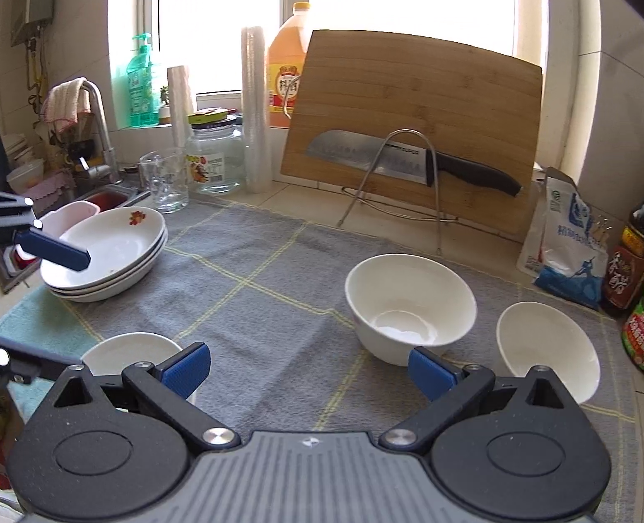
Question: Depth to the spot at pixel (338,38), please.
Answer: 38.6 cm.

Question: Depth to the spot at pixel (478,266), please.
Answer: 37.6 cm.

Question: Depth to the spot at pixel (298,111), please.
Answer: 43.0 cm.

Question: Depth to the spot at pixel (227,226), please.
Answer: 42.6 cm.

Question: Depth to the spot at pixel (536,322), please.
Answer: 23.2 cm.

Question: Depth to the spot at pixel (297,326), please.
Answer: 28.3 cm.

